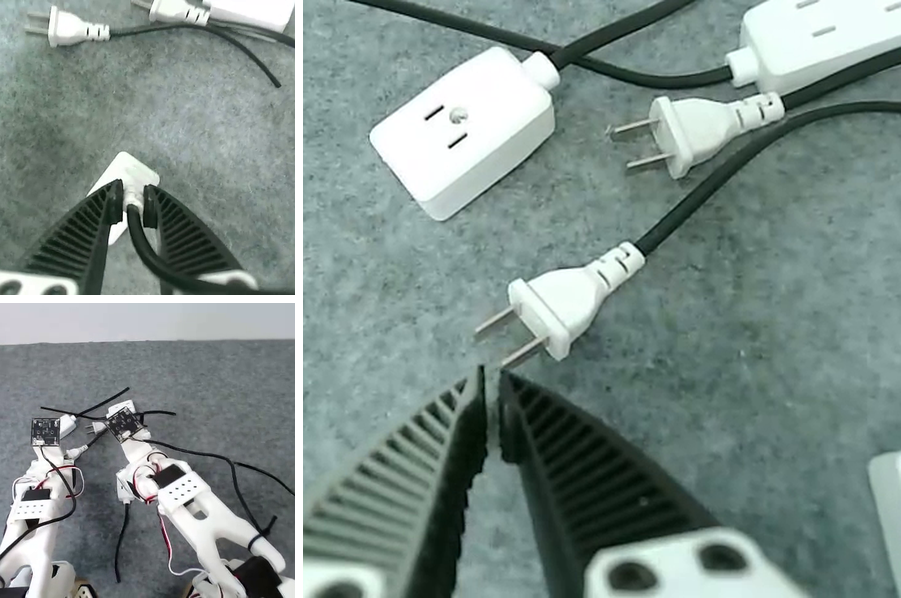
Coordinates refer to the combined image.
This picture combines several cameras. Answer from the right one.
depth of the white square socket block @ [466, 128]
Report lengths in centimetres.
Approximately 15.0 cm.
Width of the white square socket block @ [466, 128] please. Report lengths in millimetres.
Approximately 29 mm.
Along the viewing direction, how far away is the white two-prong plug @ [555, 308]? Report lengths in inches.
Approximately 5.6 in.
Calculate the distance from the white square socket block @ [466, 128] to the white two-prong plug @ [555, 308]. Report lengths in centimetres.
Approximately 5.1 cm.
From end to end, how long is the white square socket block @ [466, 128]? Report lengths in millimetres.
Approximately 44 mm.
